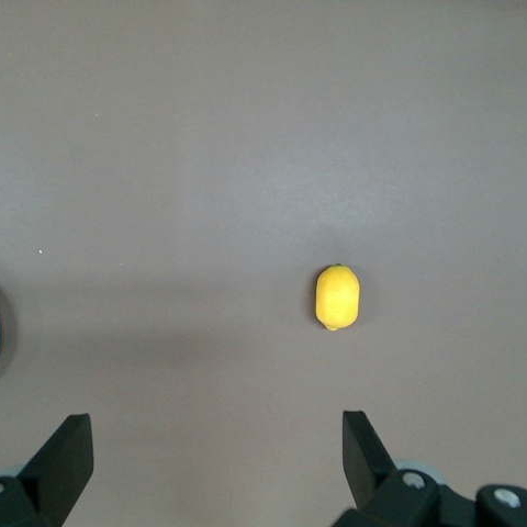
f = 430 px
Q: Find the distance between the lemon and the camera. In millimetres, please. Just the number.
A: 566
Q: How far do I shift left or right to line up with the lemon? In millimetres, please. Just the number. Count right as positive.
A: 139
